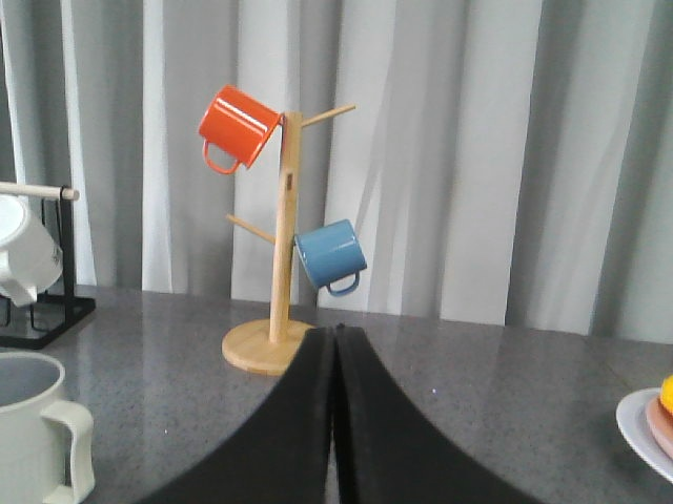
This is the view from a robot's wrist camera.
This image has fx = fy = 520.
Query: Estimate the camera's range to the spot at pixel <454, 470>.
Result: 6.3 cm
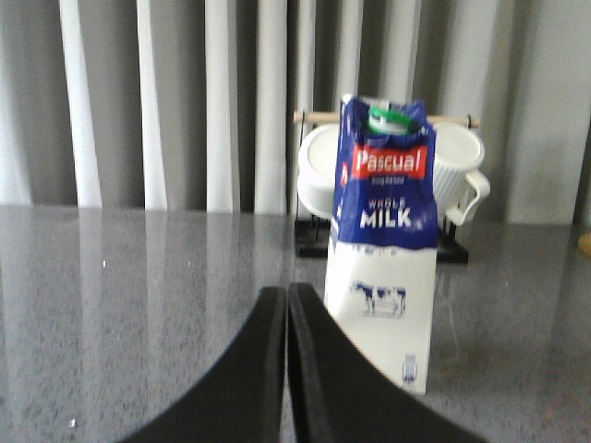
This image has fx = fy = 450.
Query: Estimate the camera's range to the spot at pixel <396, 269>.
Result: 31.5 cm
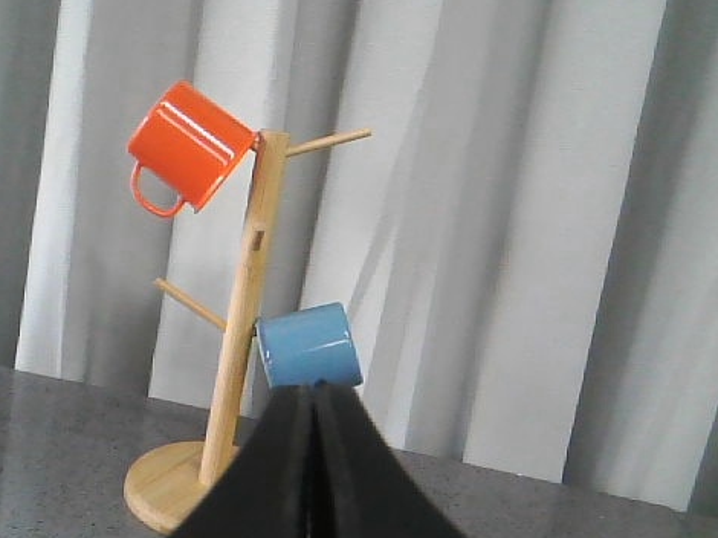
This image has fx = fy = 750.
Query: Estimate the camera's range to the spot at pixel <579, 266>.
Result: 68.3 cm
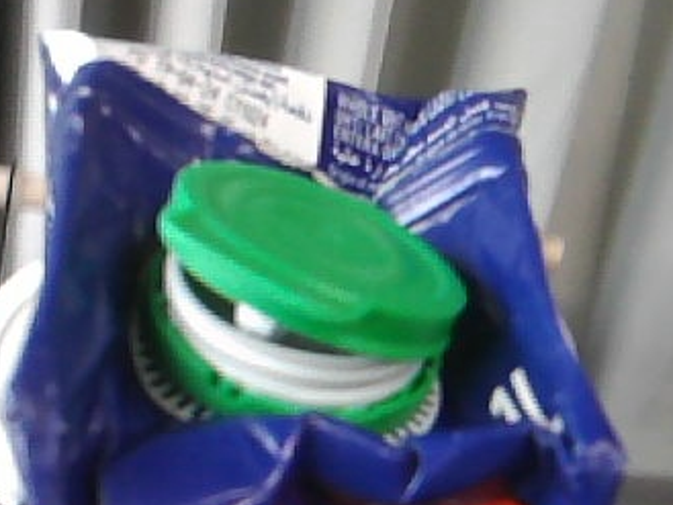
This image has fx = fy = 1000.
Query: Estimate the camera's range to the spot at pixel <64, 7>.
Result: 49.1 cm
